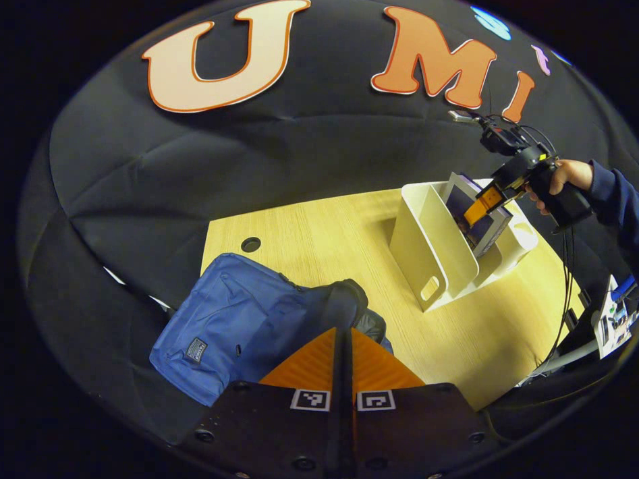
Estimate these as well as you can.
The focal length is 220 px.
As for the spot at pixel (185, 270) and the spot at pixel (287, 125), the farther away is the spot at pixel (185, 270).
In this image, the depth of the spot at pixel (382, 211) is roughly 64.3 centimeters.
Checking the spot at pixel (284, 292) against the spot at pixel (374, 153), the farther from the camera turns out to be the spot at pixel (374, 153).
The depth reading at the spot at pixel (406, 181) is 66.7 centimeters.
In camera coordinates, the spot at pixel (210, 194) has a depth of 55.1 centimeters.
